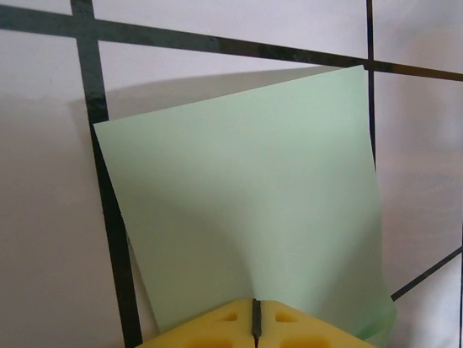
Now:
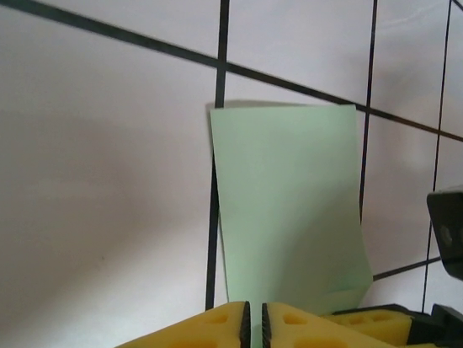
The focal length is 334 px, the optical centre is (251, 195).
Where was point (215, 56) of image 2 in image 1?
[65, 10]
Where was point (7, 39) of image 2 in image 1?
out of view
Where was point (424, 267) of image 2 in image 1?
[460, 257]
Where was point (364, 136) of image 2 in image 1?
[369, 105]
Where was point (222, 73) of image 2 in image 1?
[90, 44]
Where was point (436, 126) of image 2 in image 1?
out of view
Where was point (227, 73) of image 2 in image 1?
[103, 44]
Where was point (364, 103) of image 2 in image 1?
[364, 54]
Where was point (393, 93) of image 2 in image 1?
[405, 34]
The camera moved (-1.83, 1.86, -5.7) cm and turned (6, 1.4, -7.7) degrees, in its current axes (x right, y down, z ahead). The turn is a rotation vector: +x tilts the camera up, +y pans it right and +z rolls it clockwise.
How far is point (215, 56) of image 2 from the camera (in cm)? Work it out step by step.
Same point in image 1: (65, 10)
Lens distortion: small
With the camera's turn undone = (65, 10) rotated by (-6, -1.4, 7.7) degrees = (88, 29)
Shift in x = 88 - 215 = -127 px
Pixels from centre = 88 - 251 = -163 px
Depth = (focal length · move right - pixels from centre · move ahead) / shift = (334 · (-1.83) - (-163) · (-5.7)) / (-127) = (-611.22 - 929.1) / (-127) = -1540.32 / (-127) = 12.1 cm
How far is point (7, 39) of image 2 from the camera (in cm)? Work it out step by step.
Same point in image 1: out of view, so can't triangulate
Depth ≈ 8.3 cm
